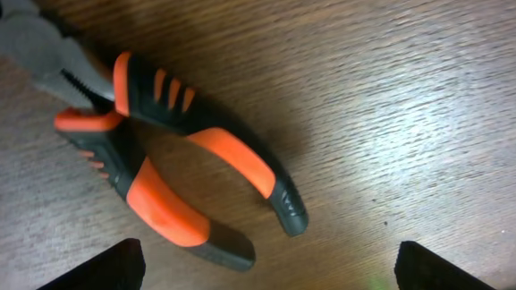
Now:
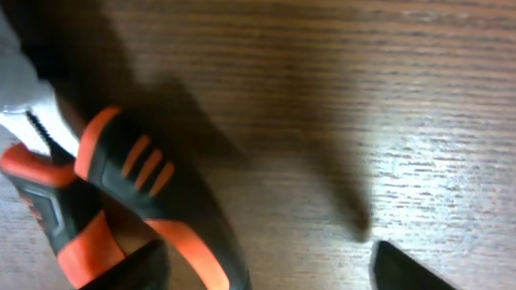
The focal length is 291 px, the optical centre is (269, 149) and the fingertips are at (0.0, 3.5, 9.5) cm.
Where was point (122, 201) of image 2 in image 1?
[163, 125]
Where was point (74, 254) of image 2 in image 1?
[140, 194]
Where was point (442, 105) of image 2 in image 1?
out of view
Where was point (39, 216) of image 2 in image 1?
[101, 163]
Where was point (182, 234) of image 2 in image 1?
[220, 138]
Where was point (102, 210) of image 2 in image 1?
[146, 157]
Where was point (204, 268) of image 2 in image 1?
[249, 166]
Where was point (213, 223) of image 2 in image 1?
[242, 128]
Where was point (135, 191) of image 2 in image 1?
[170, 111]
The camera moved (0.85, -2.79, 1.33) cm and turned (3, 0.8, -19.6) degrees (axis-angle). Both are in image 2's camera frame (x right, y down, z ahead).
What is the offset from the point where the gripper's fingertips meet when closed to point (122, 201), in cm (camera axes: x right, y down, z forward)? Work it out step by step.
Match in image 1: (163, 125)
Lens distortion: small
With the camera's turn undone = (163, 125) rotated by (-3, -0.8, 19.6) degrees = (171, 105)
Shift in y = 105 − 201 = -96 px
Pixels from centre = 105 − 149 = -44 px
Depth = (focal length × move down − pixels from centre × move ahead) / shift = (291 × (-2.79) − (-44) × 1.33) / (-96) = (-811.89 − (-58.52)) / (-96) = -753.37 / (-96) = 7.8 cm
Right of the camera = (x − centre x) × depth / focal length = (122 − 269) × 7.8 / 291 = -3.9 cm
Down from the camera = (y − centre y) × depth / focal length = (201 − 149) × 7.8 / 291 = 1.4 cm
Offset = (right, down, depth) − fingertips = (-3.9, 1.4, 7.8) − (0.0, 3.5, 9.5) = (-3.9, -2.1, -1.7) cm
Is that point where the fingertips would close? no
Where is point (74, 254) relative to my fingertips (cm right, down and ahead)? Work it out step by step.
Match in image 1: (140, 194)
Lens distortion: small
With the camera's turn undone = (140, 194) rotated by (-3, -0.8, 19.6) degrees = (124, 162)
Shift in y = 162 − 254 = -92 px
Pixels from centre = 162 − 149 = 13 px
Depth = (focal length × move down − pixels from centre × move ahead) / shift = (291 × (-2.79) − 13 × 1.33) / (-92) = (-811.89 − 17.29) / (-92) = -829.18 / (-92) = 9.0 cm
Right of the camera = (x − centre x) × depth / focal length = (74 − 269) × 9.0 / 291 = -6.0 cm
Down from the camera = (y − centre y) × depth / focal length = (254 − 149) × 9.0 / 291 = 3.2 cm
Offset = (right, down, depth) − fingertips = (-6.0, 3.2, 9.0) − (0.0, 3.5, 9.5) = (-6.0, -0.3, -0.5) cm
Is that point where the fingertips would close? no
